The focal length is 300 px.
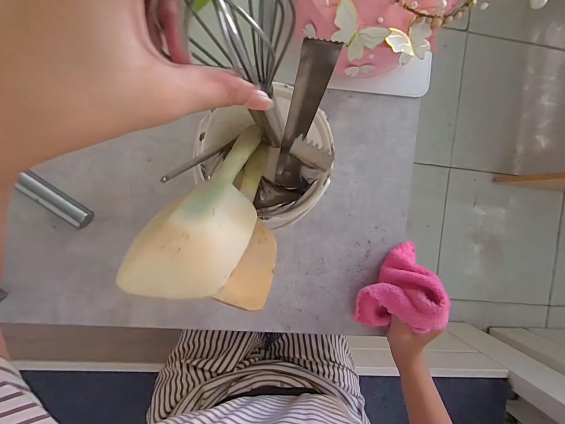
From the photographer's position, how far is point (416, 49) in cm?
31.5

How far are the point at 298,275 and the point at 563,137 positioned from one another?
115.3 centimetres

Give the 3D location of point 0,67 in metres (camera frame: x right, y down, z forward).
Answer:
(-0.088, -0.045, 0.095)

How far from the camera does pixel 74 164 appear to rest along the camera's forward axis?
36.2cm

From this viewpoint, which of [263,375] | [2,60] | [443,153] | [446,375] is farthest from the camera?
[443,153]

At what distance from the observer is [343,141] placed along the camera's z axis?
396 millimetres

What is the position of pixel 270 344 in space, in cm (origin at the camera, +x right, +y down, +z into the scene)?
(-2.1, 22.7, 52.4)

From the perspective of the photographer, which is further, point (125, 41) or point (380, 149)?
point (380, 149)

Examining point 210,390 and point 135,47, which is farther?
point 210,390

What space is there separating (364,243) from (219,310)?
0.208 m

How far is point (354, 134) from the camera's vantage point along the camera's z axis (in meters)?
0.400

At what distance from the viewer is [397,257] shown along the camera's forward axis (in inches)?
15.48

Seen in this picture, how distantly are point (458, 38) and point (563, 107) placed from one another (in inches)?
18.41

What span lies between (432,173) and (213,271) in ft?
3.128

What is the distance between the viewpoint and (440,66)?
2.998 feet

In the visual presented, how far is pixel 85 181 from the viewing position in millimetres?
367

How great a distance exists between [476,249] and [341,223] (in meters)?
0.792

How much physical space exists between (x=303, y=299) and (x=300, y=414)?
5.06 inches

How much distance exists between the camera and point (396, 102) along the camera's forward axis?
40.2 cm

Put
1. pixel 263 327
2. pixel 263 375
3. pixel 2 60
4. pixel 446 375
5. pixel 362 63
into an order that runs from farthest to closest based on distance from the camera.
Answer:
1. pixel 446 375
2. pixel 263 375
3. pixel 263 327
4. pixel 362 63
5. pixel 2 60

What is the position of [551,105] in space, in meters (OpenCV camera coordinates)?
(0.948, -0.374, 1.074)

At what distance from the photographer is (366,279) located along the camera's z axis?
40.9 centimetres

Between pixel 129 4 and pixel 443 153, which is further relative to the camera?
pixel 443 153
